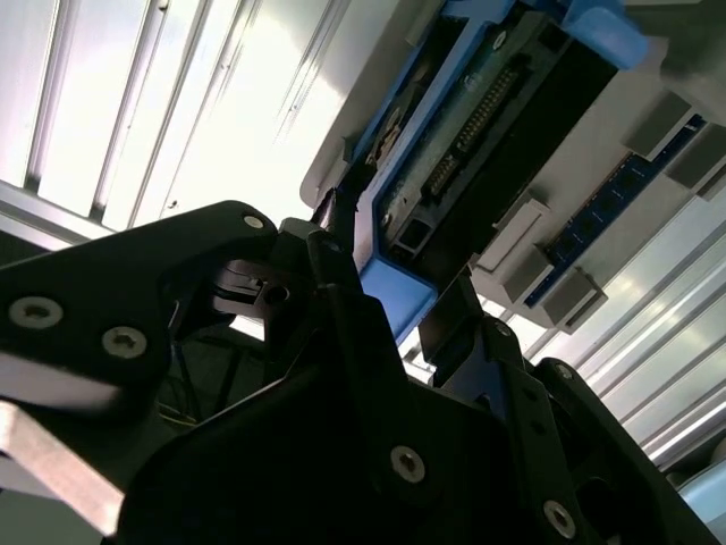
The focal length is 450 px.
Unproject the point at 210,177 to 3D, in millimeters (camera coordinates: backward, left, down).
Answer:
(-277, 93, -57)

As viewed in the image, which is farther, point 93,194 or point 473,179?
point 93,194

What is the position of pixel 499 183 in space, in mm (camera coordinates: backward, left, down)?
(-113, -35, -22)

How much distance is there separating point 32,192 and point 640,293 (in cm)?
41.4

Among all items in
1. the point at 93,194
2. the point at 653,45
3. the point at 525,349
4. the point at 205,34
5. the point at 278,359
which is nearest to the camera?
the point at 278,359

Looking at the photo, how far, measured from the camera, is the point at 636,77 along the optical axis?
24.0 centimetres

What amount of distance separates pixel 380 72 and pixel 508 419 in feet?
0.69

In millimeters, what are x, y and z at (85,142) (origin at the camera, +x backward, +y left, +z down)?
(-265, 164, -76)

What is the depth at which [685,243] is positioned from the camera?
11.78 inches

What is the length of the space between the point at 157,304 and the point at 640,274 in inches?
12.99

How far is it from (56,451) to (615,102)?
28.5 centimetres

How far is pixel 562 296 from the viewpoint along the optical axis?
30.1 centimetres

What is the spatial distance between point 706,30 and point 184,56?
0.23 metres

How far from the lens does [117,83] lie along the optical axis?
0.815ft

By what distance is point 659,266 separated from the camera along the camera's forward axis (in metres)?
0.31

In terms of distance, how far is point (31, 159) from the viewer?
270 millimetres

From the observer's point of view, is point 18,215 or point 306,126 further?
point 18,215

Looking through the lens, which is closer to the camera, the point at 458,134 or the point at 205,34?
the point at 458,134

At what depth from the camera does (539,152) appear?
10.9 cm

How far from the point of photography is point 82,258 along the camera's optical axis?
73 millimetres

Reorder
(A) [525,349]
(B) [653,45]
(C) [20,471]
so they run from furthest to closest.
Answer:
1. (A) [525,349]
2. (B) [653,45]
3. (C) [20,471]

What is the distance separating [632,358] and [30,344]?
1.289 ft

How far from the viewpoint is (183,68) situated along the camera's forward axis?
24.5 centimetres
